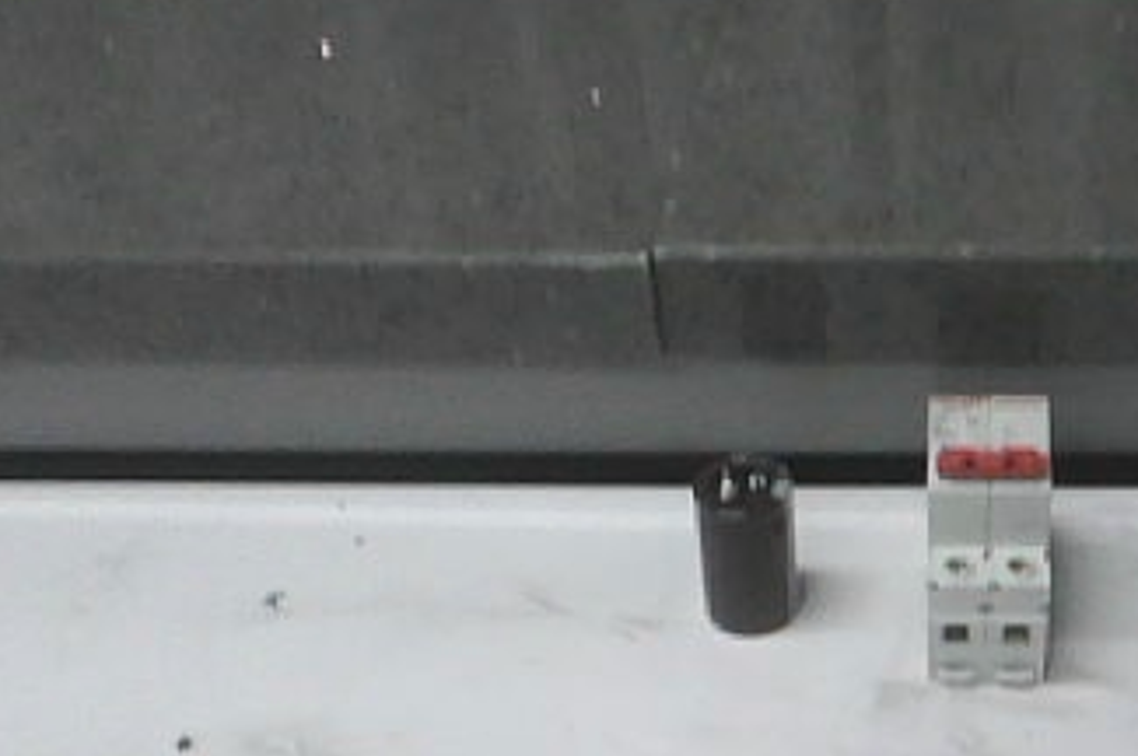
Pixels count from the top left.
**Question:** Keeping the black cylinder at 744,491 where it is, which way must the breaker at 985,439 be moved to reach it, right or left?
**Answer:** left

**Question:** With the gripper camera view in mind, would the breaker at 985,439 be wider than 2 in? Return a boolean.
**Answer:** false

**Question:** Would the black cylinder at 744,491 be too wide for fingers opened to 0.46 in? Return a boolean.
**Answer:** true

